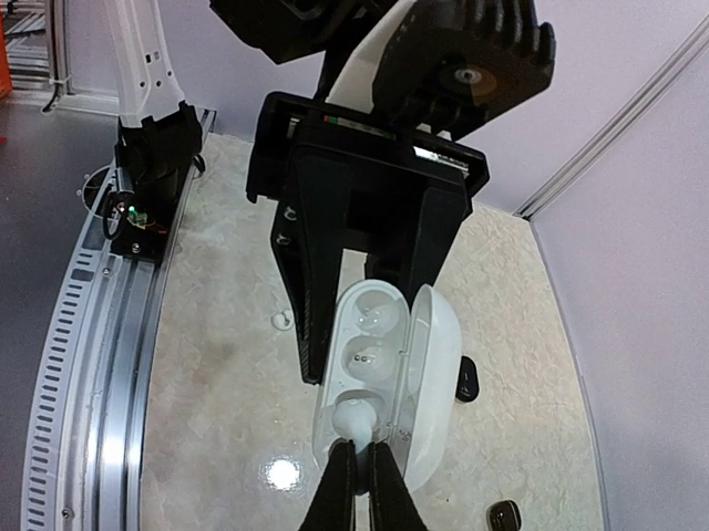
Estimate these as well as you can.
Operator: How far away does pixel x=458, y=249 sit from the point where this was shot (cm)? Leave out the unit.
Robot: 65.5
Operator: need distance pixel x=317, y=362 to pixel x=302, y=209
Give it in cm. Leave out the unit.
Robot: 5.1
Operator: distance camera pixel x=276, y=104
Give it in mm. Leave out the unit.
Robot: 135
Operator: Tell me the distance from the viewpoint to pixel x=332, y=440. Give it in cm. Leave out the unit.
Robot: 9.9
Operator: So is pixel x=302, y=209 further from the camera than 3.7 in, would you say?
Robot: yes
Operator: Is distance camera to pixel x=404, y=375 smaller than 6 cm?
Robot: no
